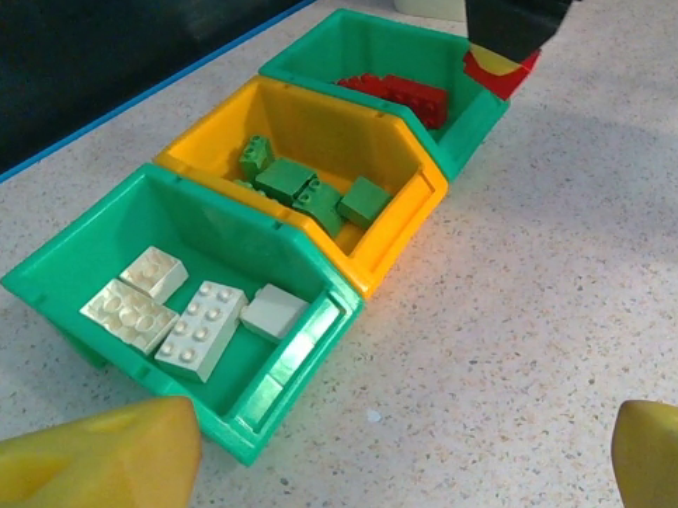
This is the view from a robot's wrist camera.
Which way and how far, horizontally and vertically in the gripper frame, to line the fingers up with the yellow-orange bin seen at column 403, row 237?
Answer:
left: 0.001 m; down: 0.109 m
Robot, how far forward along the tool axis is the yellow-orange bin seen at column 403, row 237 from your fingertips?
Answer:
approx. 0.276 m
